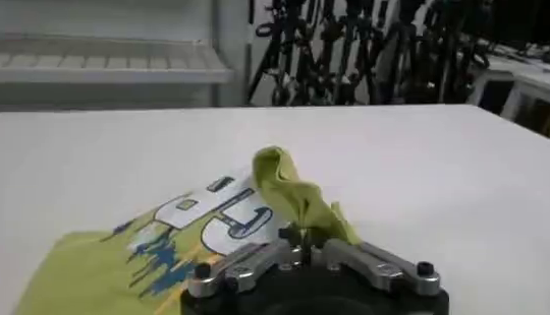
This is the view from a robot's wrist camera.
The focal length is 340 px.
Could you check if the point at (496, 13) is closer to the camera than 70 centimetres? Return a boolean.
False
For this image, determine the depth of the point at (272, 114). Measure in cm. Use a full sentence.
The z-distance from the camera to the point at (272, 114) is 61.9 centimetres.
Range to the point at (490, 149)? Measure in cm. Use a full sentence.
The estimated depth of the point at (490, 149) from the camera is 58.8 centimetres.
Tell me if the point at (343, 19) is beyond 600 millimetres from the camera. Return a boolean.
True
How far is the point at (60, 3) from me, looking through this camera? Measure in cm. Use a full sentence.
Measured from the camera, the point at (60, 3) is 111.9 centimetres away.
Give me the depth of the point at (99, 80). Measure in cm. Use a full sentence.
In camera coordinates, the point at (99, 80) has a depth of 93.3 centimetres.
